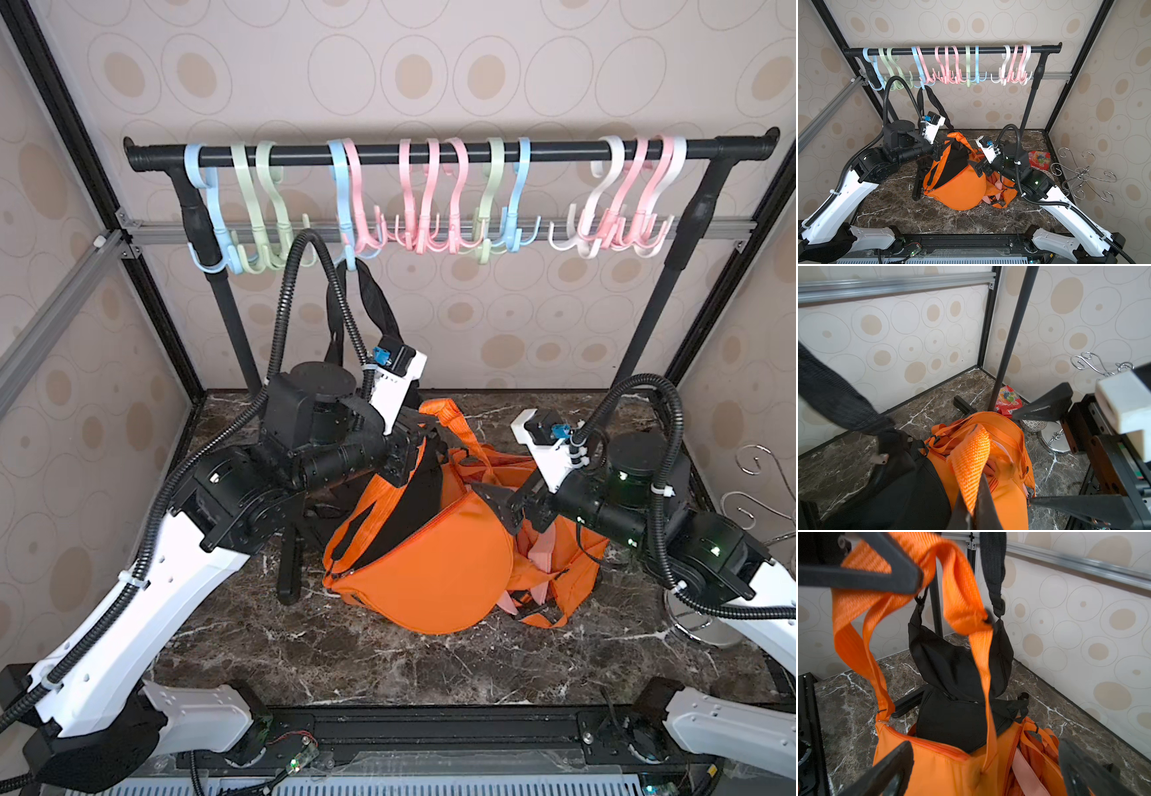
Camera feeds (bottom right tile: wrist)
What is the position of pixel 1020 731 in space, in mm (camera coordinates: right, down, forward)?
(125, 167, 389)

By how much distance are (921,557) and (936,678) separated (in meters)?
0.312

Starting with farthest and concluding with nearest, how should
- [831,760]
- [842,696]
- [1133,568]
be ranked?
[842,696]
[831,760]
[1133,568]

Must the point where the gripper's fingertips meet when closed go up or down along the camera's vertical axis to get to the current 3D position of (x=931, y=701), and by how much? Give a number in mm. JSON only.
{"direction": "down", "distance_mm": 60}

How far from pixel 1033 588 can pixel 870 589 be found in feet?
1.968

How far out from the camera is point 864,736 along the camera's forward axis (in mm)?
450

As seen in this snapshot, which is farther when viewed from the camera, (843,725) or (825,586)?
(843,725)

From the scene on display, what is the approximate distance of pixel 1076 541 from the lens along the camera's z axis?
0.406 metres

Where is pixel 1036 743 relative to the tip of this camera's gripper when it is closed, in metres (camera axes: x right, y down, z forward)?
(0.157, 0.144, 0.282)

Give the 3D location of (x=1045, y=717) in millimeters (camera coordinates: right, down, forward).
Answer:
(258, 182, 520)

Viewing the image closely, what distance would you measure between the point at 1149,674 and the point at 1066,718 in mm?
267

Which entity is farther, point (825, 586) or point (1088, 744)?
point (1088, 744)

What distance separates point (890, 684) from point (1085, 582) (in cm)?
73.7

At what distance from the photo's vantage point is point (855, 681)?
1.911ft

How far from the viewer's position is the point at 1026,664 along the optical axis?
734 millimetres

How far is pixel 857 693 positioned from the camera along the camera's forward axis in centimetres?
54.7

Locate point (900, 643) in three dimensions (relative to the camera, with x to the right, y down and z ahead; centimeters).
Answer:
(-35.9, -9.6, 74.8)

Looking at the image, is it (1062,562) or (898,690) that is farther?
(898,690)

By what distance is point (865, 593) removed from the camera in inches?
4.02

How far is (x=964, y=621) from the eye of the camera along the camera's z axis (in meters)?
0.100

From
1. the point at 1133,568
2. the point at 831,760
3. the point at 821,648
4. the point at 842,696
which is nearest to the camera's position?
the point at 1133,568

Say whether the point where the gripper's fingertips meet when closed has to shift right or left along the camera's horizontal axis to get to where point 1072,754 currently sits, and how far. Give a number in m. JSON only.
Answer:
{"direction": "right", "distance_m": 0.045}

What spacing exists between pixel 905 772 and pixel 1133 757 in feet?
2.261

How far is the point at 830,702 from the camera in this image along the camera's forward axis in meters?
0.519

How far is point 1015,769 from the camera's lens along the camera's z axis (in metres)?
0.334

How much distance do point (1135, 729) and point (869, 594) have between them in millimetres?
756

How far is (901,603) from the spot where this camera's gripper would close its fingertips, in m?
0.106
